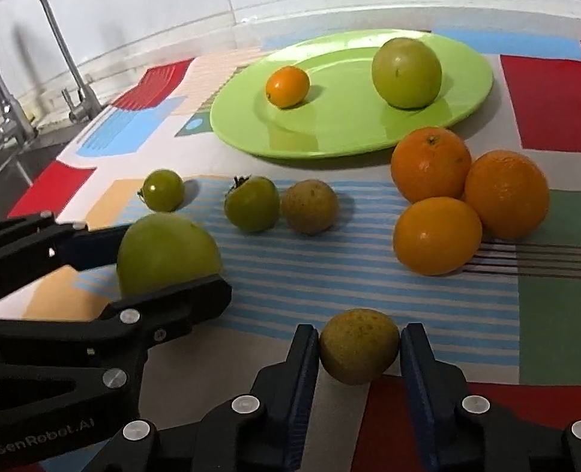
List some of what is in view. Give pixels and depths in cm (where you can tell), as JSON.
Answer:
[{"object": "tap", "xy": [57, 36]}, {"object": "small brown fruit", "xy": [358, 346], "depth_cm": 10.8}]

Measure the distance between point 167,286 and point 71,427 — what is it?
0.217 feet

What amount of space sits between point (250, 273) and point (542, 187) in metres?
0.138

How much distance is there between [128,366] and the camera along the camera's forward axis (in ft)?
0.325

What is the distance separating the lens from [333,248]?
0.175 m

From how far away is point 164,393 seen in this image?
0.482 ft

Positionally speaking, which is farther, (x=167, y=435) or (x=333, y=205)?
(x=333, y=205)

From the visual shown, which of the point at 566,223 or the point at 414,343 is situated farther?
the point at 566,223

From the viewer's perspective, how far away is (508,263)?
14.1 centimetres

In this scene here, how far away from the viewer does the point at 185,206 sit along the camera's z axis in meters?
0.232

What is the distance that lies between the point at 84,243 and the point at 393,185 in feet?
0.523

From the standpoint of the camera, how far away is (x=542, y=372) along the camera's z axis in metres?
0.106

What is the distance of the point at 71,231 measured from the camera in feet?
0.497

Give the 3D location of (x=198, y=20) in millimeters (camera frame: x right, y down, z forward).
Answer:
(-132, -275, 414)

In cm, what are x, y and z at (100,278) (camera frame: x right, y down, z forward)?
(-12.1, 2.6, 21.0)

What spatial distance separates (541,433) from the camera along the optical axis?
0.057 metres

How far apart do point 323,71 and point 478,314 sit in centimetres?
25.8

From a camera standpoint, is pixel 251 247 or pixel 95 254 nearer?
pixel 95 254
